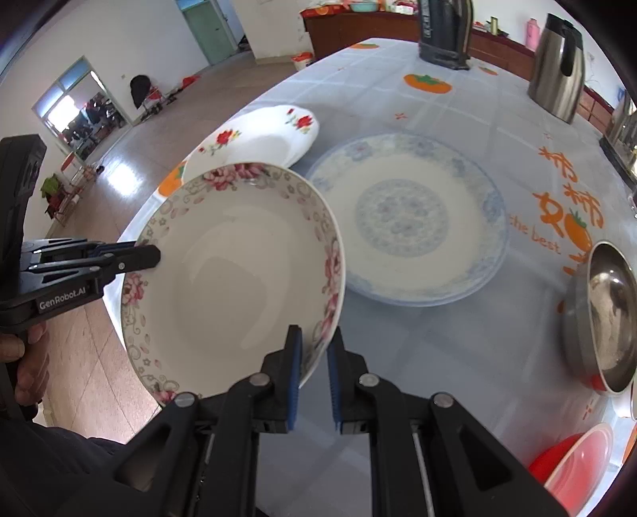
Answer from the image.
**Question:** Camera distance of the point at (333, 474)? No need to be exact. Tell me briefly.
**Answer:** Around 13 centimeters.

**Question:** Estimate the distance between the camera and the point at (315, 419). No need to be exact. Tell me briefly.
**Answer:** About 15 centimeters.

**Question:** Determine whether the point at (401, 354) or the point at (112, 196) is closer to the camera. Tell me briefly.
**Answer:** the point at (401, 354)

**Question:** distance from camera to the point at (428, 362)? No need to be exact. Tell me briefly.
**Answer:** Roughly 15 centimeters.

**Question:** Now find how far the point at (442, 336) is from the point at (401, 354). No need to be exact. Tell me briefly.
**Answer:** About 3 centimeters.

